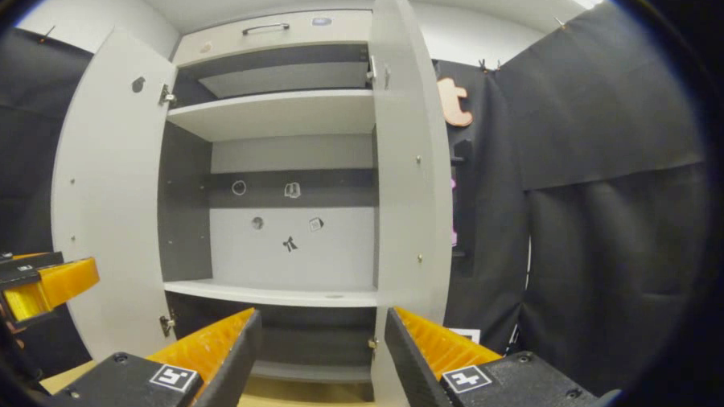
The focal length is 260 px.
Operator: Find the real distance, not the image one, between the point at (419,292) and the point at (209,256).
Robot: 0.245 m
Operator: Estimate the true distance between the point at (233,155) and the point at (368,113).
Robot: 0.156 m
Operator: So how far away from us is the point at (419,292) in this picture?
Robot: 0.081 m
